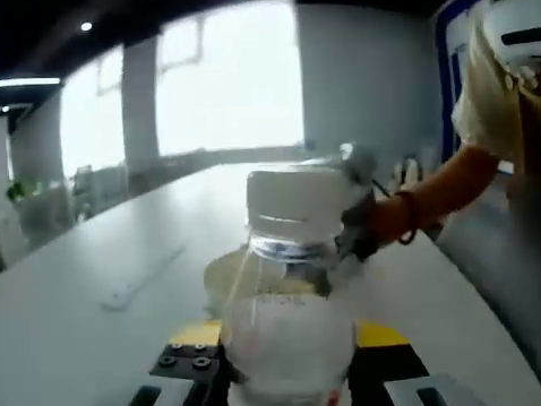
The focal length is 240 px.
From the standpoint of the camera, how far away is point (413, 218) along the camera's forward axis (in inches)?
11.07

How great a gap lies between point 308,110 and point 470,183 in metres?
2.230

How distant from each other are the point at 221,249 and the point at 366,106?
2.271 meters

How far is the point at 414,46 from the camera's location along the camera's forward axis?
184.8 cm

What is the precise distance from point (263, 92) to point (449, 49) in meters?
2.031

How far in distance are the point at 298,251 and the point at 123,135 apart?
3435 mm

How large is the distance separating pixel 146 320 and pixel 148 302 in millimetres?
46

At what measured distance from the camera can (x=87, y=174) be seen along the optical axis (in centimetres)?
211.5

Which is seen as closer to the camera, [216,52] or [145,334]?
[145,334]

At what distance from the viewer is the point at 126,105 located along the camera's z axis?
260.6 cm

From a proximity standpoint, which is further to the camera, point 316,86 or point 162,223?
point 316,86

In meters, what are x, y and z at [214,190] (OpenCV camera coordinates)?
(-0.262, -0.060, 1.103)

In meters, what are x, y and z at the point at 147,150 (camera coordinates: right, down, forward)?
(-1.547, -0.676, 2.704)

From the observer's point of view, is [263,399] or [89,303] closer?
[263,399]

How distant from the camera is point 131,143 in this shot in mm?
2716

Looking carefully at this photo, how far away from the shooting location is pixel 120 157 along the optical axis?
2.798 meters

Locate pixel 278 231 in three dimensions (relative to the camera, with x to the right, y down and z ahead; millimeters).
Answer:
(3, 9, 74)

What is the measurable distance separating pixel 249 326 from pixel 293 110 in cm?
251.2

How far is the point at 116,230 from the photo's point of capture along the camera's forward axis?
0.662m

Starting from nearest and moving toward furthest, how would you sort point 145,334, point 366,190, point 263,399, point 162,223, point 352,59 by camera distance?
point 263,399, point 366,190, point 145,334, point 162,223, point 352,59

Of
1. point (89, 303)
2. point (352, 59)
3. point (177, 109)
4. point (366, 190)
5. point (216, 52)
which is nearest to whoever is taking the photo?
point (366, 190)

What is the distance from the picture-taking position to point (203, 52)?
232.5 centimetres

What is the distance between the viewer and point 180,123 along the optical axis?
8.462ft
